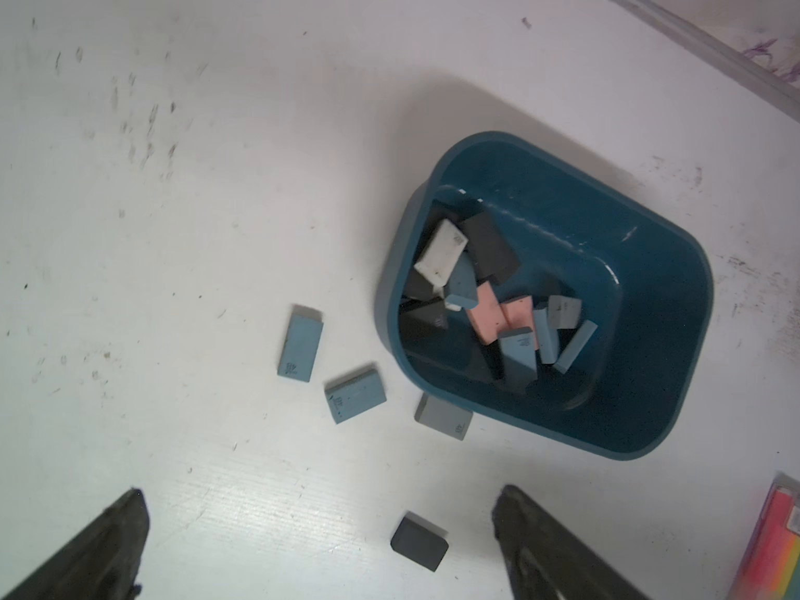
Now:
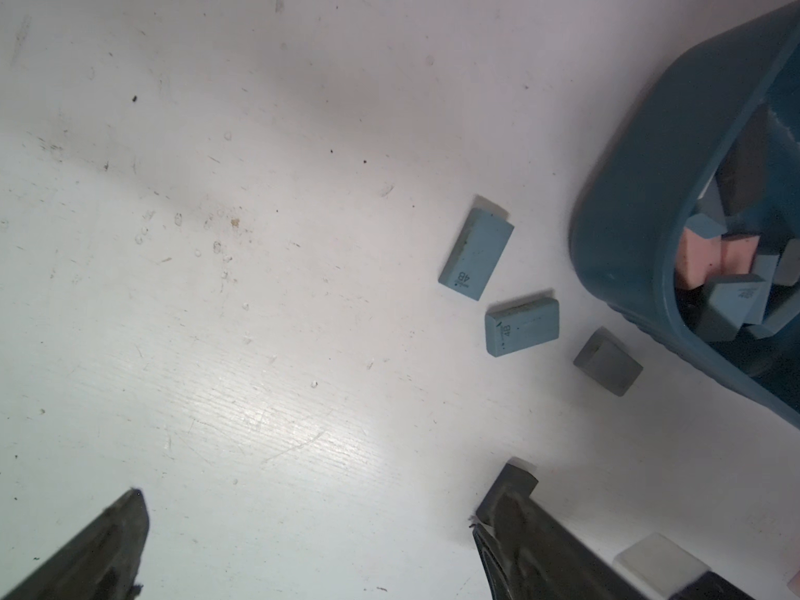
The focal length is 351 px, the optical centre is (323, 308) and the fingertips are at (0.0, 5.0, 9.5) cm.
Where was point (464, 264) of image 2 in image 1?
[289, 356]
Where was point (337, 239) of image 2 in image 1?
[188, 353]
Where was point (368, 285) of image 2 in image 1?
[220, 383]
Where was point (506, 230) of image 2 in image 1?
[317, 326]
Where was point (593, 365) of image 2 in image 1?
[427, 418]
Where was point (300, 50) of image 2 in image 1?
[140, 235]
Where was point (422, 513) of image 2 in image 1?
[312, 575]
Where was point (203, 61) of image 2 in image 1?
[72, 254]
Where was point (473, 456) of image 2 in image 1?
[346, 513]
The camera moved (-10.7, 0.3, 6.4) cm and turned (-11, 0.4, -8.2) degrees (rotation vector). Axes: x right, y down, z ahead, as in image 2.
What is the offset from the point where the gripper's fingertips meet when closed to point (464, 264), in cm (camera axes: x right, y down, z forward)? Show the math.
In image 1: (289, 356)
Lens distortion: small
Without the rotation = (289, 356) rotated by (11, -0.4, 8.2) degrees = (285, 283)
Shift in x = 285 - 464 = -179 px
Pixels from centre = 285 - 323 = -38 px
Depth = (focal length * move right - pixels from centre * move ahead) / shift = (351 * (-10.7) - (-38) * 6.4) / (-179) = (-3755.7 - (-243.2)) / (-179) = -3512.5 / (-179) = 19.6 cm
Right of the camera ~ 7.9 cm
Down from the camera ~ -2.3 cm
From the fingertips = (right, down, depth) - fingertips = (7.9, -2.3, 19.6) - (0.0, 5.0, 9.5) = (7.9, -7.3, 10.1) cm
Between the fingers? no
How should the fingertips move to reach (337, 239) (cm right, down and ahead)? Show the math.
In image 1: (188, 353)
Lens distortion: small
Without the rotation = (188, 353) rotated by (11, -0.4, 8.2) degrees = (185, 266)
Shift in x = 185 - 337 = -152 px
Pixels from centre = 185 - 323 = -138 px
Depth = (focal length * move right - pixels from centre * move ahead) / shift = (351 * (-10.7) - (-138) * 6.4) / (-152) = (-3755.7 - (-883.2)) / (-152) = -2872.5 / (-152) = 18.9 cm
Right of the camera ~ 0.7 cm
Down from the camera ~ -3.5 cm
From the fingertips = (right, down, depth) - fingertips = (0.7, -3.5, 18.9) - (0.0, 5.0, 9.5) = (0.7, -8.5, 9.4) cm
Between the fingers? no
